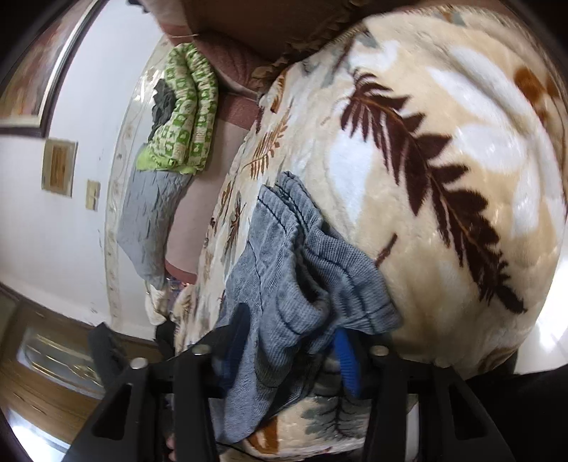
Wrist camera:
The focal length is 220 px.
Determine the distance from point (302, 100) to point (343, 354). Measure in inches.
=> Somewhere around 12.1in.
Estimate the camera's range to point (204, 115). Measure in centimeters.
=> Looks like 54.2cm.
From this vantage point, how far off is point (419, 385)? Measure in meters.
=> The depth is 0.060m.
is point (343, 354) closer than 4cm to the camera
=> No
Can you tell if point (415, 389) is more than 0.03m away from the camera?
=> Yes
